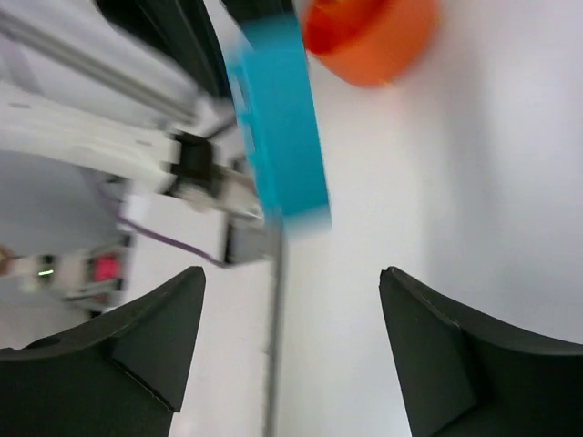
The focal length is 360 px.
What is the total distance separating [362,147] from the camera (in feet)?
1.503

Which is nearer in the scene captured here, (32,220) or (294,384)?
(294,384)

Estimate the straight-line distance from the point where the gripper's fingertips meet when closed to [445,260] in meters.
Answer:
0.246

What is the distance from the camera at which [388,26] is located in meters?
0.369

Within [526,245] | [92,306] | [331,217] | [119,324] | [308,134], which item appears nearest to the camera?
[119,324]

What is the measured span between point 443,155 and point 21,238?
1658 millimetres

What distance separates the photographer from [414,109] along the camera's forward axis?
41.7 centimetres

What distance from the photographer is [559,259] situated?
0.931ft

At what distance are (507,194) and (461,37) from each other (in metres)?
0.197

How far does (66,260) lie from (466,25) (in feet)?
3.574

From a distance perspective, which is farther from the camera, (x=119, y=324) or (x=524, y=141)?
(x=524, y=141)

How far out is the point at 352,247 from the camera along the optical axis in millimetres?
429

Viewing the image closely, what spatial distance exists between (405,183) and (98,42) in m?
0.632

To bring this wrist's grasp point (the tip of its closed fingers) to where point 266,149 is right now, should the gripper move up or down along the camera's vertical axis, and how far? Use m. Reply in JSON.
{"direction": "up", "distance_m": 0.045}

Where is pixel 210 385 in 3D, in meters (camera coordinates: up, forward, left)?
(-0.243, 0.533, 0.131)

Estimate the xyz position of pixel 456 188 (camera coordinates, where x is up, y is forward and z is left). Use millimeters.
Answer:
(34, 358, -159)

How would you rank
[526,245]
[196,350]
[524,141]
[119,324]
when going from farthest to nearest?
[196,350]
[524,141]
[526,245]
[119,324]

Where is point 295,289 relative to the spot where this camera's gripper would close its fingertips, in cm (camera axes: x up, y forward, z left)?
(-6.6, 32.6, 0.1)

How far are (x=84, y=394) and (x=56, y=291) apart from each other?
3.767ft

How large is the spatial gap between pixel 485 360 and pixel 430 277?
0.301 meters

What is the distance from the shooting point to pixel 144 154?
42.2 centimetres

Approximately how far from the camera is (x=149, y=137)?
16.95 inches

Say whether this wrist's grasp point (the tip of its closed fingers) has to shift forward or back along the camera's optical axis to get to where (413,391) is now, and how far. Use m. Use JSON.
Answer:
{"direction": "back", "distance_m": 0.038}

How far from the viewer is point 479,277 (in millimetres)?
322

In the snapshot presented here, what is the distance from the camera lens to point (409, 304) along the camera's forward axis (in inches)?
4.46

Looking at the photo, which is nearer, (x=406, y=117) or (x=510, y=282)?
(x=510, y=282)

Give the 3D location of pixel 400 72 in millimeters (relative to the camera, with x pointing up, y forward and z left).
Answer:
(180, 425, -122)
